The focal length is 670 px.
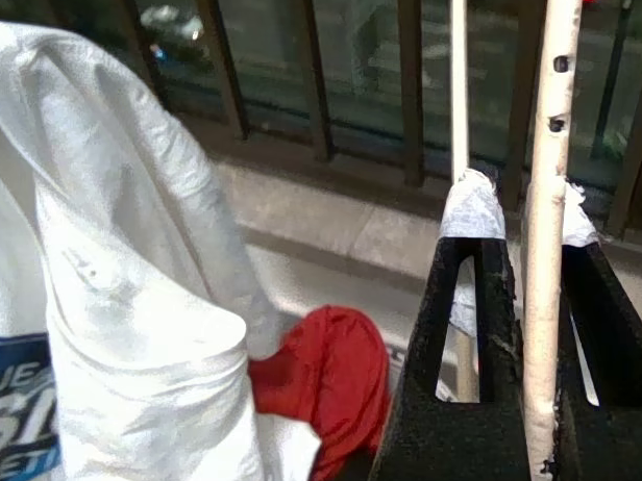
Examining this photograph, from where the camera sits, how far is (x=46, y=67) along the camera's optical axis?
12.31 inches

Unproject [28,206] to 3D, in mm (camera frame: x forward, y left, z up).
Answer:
(381, 146, 18)

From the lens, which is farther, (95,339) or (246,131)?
(246,131)

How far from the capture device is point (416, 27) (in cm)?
69.5

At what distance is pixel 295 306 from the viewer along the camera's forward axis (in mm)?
1075

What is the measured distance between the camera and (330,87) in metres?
0.85

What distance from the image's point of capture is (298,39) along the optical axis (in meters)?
0.78

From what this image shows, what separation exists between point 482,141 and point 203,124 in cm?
40.1

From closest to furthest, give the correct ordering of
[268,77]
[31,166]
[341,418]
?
[31,166] → [341,418] → [268,77]

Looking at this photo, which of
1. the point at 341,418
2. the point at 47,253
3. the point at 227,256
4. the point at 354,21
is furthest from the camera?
the point at 354,21

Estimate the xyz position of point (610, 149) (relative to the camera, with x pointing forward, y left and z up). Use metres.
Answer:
(0.732, -0.331, 0.105)

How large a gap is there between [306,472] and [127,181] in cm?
30.2

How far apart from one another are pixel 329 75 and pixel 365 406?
405 millimetres

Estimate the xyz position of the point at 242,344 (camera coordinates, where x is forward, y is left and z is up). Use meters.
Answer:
(0.445, 0.047, -0.065)

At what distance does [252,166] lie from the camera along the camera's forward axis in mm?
985

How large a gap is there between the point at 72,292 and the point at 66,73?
0.383 ft

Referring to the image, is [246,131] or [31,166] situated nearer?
[31,166]

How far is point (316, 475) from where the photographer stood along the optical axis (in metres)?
0.63

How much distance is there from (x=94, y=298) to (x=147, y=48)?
0.62 m

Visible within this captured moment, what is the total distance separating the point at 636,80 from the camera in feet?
2.12

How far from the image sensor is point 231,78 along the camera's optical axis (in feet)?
2.91

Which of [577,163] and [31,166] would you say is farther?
[577,163]

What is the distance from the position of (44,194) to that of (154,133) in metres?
0.07
